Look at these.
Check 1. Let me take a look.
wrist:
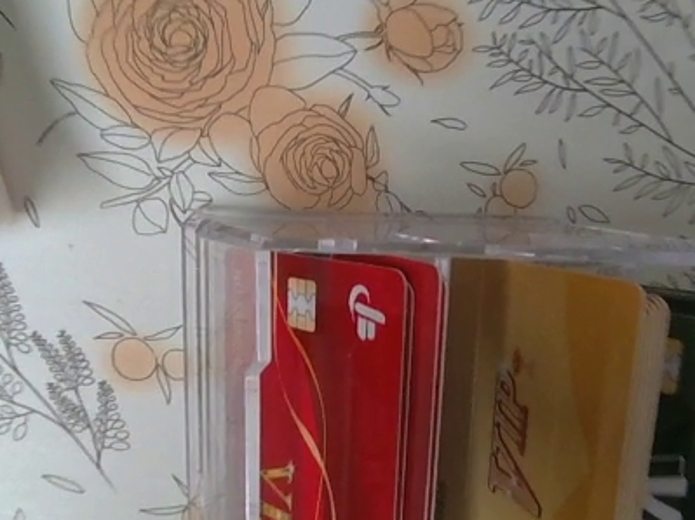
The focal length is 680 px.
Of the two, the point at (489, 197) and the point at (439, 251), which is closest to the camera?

point at (439, 251)

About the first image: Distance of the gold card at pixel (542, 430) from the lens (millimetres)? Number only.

129

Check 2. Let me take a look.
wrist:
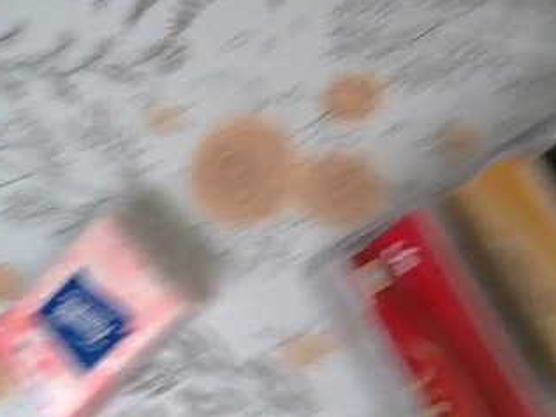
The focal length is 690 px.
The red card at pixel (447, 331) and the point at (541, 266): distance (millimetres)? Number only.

37

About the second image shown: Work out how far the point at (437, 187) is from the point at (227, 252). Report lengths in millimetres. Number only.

90

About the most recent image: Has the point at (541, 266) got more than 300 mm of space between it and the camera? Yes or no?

no

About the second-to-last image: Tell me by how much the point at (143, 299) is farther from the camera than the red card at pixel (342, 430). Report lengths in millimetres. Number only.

30

